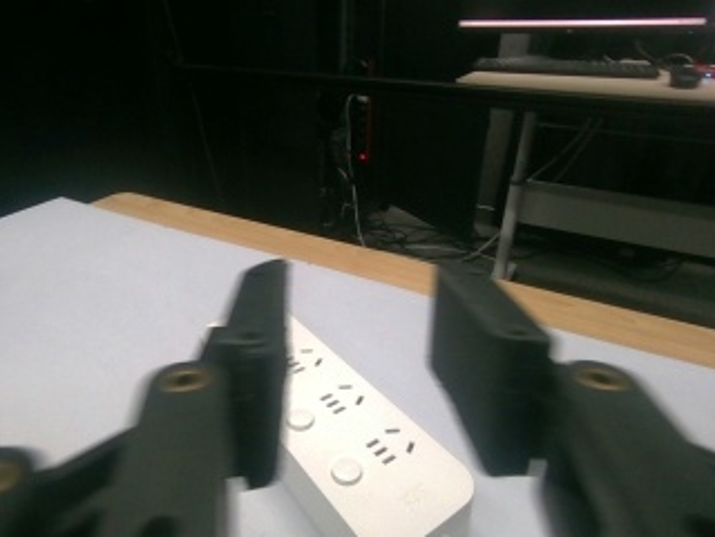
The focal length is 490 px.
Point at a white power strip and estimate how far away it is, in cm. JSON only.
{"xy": [376, 479], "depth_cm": 23.5}
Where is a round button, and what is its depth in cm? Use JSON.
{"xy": [345, 470], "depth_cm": 23.8}
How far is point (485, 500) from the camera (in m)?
0.260
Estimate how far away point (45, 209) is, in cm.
64.7
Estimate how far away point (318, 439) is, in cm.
25.8
